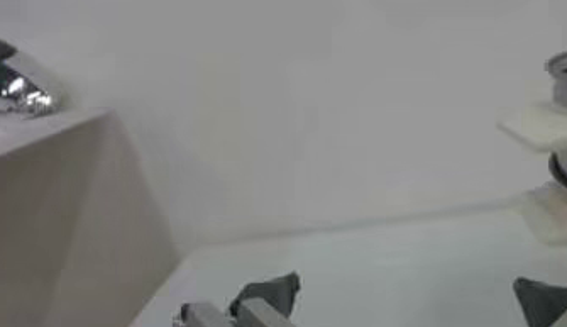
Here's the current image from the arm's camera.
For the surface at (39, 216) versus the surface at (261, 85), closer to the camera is the surface at (261, 85).
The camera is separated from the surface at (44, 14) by 0.766 m.
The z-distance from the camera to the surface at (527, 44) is 0.642 m.
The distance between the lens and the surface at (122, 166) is 0.800 m.
